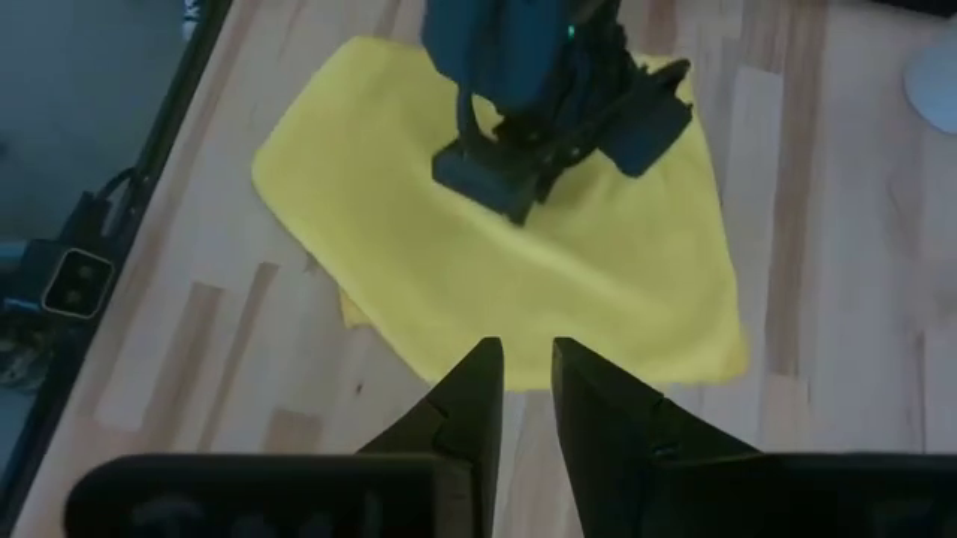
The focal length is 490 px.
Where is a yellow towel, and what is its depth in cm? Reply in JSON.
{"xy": [609, 275], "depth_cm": 38.3}
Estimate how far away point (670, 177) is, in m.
0.405
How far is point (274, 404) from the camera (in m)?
0.347
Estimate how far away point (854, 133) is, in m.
0.429
